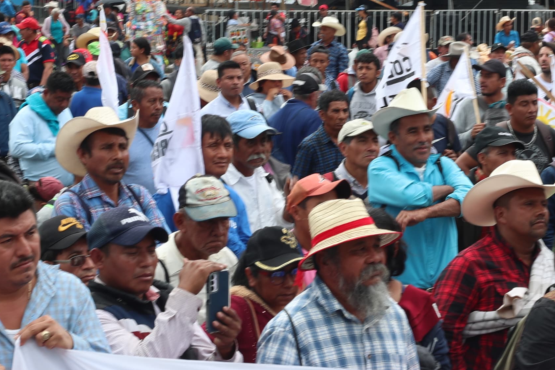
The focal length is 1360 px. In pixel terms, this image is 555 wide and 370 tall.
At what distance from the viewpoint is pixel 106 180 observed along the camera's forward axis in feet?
20.3

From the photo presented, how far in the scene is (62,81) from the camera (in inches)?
357

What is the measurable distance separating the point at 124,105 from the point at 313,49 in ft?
15.3

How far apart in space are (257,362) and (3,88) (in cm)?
797

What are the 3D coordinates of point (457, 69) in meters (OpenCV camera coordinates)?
(1.35, -0.87, 10.18)

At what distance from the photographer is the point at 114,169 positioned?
20.2 ft

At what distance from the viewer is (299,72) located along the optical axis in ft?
36.4

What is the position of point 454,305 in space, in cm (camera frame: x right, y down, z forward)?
(68, 46, 520)

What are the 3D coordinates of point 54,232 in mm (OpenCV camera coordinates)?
(-883, 188, 5486)

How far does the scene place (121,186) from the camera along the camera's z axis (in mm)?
6332

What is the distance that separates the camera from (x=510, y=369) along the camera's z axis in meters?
4.71

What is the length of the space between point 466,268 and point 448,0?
24.6 meters

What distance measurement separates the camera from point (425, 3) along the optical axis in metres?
28.2

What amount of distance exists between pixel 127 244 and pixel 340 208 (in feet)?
2.59

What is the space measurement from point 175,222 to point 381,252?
72.5 inches

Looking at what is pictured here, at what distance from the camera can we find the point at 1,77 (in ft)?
35.0

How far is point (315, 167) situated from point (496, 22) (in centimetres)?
1812

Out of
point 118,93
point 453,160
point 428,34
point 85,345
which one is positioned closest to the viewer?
point 85,345

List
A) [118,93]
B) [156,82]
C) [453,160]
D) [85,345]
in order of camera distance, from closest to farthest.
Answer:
[85,345] → [453,160] → [156,82] → [118,93]

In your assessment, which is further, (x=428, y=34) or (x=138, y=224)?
(x=428, y=34)

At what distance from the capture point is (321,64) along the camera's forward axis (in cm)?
1355

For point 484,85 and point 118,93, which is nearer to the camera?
point 484,85

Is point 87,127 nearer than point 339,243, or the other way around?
point 339,243
